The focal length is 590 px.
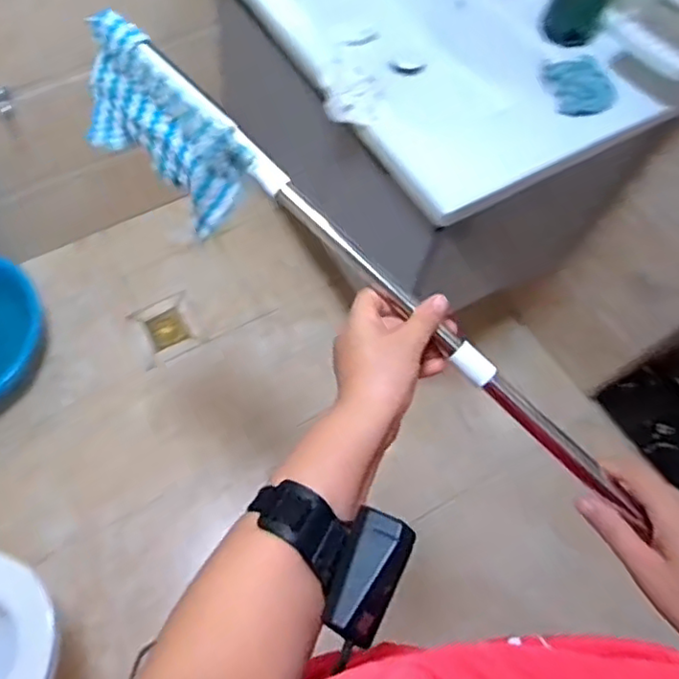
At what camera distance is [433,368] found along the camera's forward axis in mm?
514

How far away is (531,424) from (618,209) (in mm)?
729

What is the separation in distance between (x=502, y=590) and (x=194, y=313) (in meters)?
0.833

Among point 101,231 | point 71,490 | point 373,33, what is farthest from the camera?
point 101,231

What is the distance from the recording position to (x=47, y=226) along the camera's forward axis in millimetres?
1318

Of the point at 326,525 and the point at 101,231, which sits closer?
the point at 326,525

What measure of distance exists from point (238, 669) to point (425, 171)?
94.7 cm

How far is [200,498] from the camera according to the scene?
1.311m

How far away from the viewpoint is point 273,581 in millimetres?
387

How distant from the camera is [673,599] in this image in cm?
46.1

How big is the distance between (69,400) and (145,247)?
0.404 m

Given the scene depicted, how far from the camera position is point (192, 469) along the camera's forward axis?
1.336 metres

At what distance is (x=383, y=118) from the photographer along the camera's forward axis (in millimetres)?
1095

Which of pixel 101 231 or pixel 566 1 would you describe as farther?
pixel 101 231

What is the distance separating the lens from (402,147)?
111.1 centimetres

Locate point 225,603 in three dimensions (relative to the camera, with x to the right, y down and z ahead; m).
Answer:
(-0.073, 0.148, 0.375)

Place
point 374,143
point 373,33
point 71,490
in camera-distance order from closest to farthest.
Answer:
point 374,143 < point 373,33 < point 71,490

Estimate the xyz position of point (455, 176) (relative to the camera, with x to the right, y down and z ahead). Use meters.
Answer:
(0.203, -0.313, 1.113)

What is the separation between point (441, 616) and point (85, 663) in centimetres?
63.9

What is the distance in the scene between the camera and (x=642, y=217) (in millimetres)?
1072

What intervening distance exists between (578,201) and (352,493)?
1084 mm

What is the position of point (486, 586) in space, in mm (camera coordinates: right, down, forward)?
(236, 413, 1220)

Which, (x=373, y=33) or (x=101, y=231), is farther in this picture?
(x=101, y=231)
